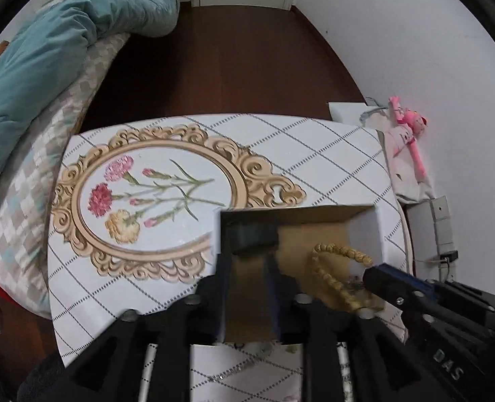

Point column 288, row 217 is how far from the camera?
220mm
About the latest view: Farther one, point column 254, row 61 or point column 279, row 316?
point column 254, row 61
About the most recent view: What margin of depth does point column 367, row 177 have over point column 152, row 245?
64mm
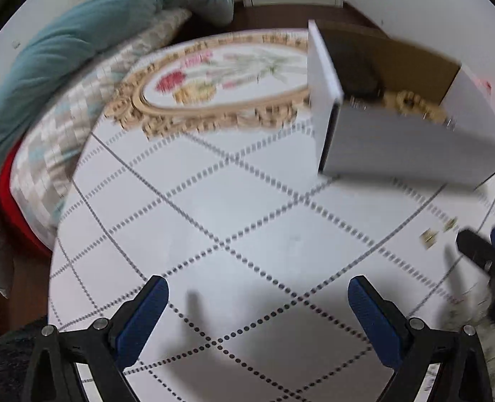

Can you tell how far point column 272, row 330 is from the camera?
119mm
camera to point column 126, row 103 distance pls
240mm
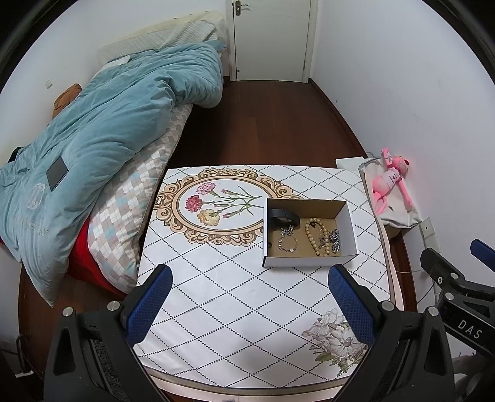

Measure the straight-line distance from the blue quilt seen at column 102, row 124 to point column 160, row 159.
226mm
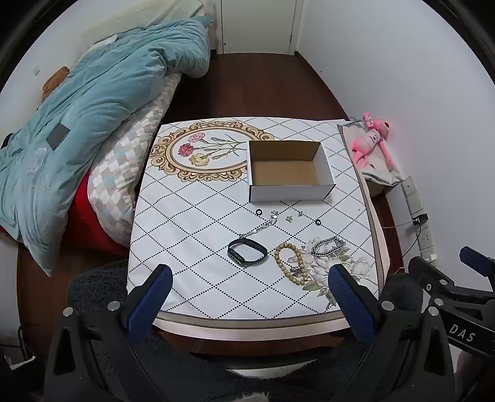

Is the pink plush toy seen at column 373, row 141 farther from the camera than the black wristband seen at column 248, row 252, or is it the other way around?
the pink plush toy
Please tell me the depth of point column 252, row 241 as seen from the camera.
366mm
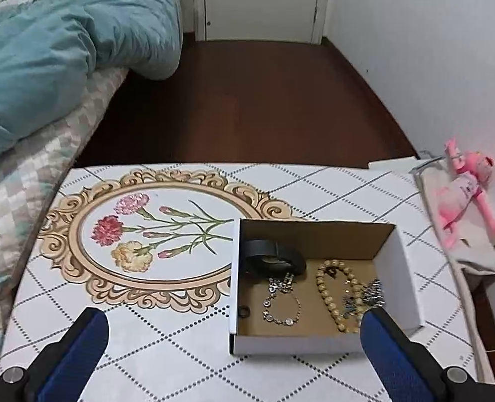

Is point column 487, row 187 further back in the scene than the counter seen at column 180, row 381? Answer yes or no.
yes
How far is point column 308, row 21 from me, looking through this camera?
1956mm
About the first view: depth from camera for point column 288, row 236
248mm
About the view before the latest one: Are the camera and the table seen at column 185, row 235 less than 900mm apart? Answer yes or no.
yes
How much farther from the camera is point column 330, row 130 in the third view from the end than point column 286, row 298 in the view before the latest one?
998mm
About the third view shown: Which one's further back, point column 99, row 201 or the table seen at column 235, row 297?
point column 99, row 201
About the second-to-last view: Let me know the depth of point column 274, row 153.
447mm
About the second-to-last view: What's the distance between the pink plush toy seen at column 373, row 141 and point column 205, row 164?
833mm
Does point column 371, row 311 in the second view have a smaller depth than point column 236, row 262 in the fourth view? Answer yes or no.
yes
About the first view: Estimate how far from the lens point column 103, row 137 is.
263mm
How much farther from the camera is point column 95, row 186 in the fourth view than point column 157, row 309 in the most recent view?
67mm
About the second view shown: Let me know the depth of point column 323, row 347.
109mm
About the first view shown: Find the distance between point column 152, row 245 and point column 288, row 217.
164mm
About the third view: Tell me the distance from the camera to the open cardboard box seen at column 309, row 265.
347mm
